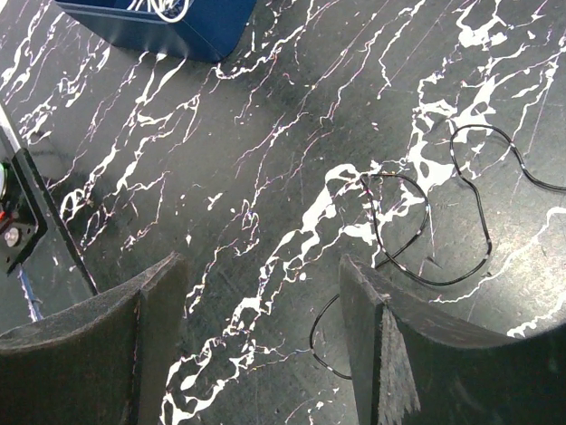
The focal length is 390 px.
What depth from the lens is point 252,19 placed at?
1.018 feet

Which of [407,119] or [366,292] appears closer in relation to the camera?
[366,292]

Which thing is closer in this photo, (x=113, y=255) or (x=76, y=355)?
(x=76, y=355)

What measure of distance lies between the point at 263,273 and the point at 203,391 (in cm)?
8.9

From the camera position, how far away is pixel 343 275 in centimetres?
14.1

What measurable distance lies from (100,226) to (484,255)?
0.301 m

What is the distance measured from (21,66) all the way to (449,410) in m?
0.588

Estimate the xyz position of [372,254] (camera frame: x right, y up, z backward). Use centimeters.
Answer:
(5.1, -2.4, -22.4)

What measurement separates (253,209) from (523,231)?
160 mm

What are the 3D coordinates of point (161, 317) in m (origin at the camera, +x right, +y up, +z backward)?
(-0.036, -0.031, -0.116)

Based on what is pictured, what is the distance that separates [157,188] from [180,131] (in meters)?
0.050

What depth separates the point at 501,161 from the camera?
203mm

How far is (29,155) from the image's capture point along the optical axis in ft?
1.417

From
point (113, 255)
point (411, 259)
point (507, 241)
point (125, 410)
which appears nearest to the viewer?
point (125, 410)

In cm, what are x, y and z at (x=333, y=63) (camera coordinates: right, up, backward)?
(3.4, 10.0, -26.5)

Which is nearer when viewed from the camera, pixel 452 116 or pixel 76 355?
pixel 76 355

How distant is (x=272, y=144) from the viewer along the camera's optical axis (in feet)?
0.900

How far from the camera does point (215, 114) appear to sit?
307mm

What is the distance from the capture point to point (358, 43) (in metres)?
0.259

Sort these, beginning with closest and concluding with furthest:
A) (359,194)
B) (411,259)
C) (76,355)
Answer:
(76,355) < (411,259) < (359,194)

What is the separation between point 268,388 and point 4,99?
49.0 cm

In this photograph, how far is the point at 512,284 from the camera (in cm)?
18.9

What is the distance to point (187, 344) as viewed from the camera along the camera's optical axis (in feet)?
0.893
